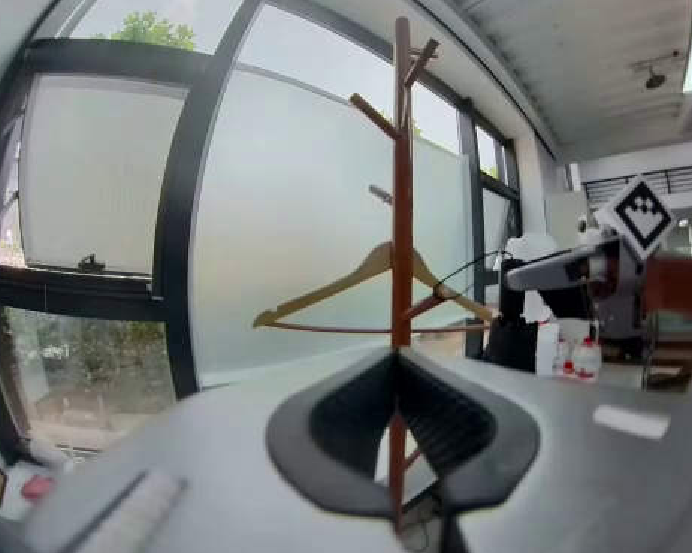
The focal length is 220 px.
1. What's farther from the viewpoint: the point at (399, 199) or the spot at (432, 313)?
spot at (432, 313)
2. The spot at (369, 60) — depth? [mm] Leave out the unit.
990
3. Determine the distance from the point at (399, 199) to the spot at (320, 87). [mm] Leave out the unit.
1005
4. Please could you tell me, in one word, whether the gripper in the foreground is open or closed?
Closed
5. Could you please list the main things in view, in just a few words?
Coat stand, hanger, windows, gripper, robot arm, bottles
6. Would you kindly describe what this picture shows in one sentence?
A gripper faces a brown wooden coat stand with a hanger on it, in front of large dark-framed windows, with another robotic arm carrying a black-and-white marker on the right.
